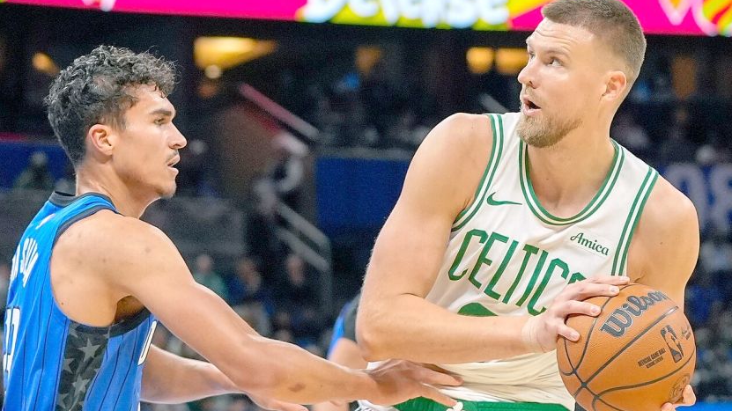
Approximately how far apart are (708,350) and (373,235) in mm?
4943

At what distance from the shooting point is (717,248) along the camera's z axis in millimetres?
17148

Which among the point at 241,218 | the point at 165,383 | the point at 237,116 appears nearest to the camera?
the point at 165,383

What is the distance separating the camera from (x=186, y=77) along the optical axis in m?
18.9

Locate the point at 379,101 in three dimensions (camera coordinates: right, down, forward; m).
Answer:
(0.21, -1.68, 18.80)

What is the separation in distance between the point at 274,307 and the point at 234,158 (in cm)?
508

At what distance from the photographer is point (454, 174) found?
3.58m

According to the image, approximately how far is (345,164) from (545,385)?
12.8 m

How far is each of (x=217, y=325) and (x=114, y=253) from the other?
356 mm

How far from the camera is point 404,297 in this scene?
3425 mm

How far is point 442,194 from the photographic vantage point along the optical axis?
140 inches

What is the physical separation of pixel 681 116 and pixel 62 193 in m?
17.4

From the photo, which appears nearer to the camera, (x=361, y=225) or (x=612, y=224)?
(x=612, y=224)

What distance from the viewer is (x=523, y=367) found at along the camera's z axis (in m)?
3.67

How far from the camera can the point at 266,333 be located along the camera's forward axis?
1322cm

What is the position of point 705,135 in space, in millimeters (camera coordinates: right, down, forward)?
(5756, -1181, 19780)

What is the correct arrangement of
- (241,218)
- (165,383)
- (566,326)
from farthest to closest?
1. (241,218)
2. (165,383)
3. (566,326)

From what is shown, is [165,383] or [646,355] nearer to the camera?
[646,355]

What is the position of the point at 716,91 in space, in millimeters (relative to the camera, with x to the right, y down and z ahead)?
(6612, -2160, 21980)

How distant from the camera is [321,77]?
66.3 feet

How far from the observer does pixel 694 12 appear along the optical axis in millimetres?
16604

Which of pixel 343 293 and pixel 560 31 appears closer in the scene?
pixel 560 31

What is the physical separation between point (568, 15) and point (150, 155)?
1.36 m
